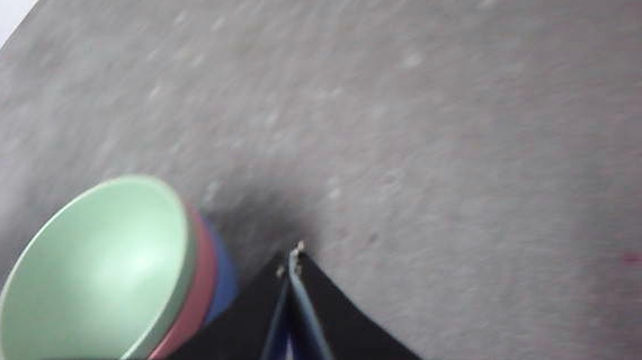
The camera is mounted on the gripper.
1. As seen by the hand camera, should the hand move up or down to line up on the green bowl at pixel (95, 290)?
down
2. Lateral shift needed to align the end effector with the green bowl?
left: 14.8 cm
3. Given the gripper's current pointing direction, how far ahead of the fingertips is the green bowl?
21.2 cm
